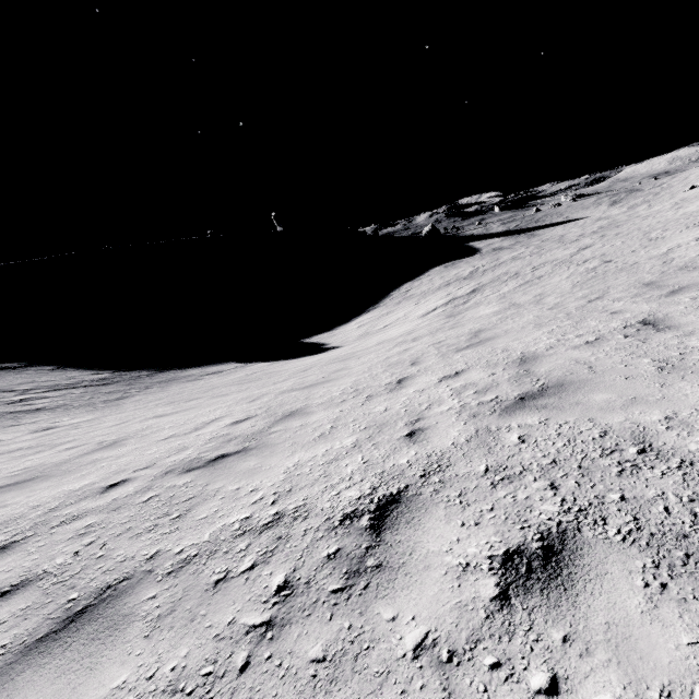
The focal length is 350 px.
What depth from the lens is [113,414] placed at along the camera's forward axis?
12.2 metres

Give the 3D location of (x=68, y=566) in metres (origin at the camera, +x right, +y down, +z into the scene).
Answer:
(-2.45, 1.89, 3.04)

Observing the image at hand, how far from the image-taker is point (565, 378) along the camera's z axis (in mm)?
4328

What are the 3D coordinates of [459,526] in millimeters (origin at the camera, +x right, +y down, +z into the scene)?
(728, 1177, 2318)

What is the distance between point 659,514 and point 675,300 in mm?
6497

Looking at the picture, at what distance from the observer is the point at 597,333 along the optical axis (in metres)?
5.85

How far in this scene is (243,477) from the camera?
4113 millimetres

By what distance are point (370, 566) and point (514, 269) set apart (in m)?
25.9

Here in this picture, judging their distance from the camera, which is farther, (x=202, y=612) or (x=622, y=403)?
(x=622, y=403)

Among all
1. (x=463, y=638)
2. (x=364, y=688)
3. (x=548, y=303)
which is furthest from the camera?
(x=548, y=303)

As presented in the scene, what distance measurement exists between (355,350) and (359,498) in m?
12.7

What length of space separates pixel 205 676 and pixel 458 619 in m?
1.29

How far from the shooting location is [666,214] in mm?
24078

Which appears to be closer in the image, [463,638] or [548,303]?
[463,638]

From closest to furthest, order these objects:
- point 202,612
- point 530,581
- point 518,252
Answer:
point 530,581 → point 202,612 → point 518,252

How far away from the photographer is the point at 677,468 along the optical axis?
2.35m

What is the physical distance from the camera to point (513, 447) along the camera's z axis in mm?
3098

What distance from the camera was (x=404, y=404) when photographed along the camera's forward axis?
511 centimetres

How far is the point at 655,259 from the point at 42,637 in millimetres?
16192

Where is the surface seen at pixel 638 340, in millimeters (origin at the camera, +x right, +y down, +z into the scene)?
(4155, -134, 5027)

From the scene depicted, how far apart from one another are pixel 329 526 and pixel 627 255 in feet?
58.5

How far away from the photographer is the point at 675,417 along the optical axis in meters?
2.92
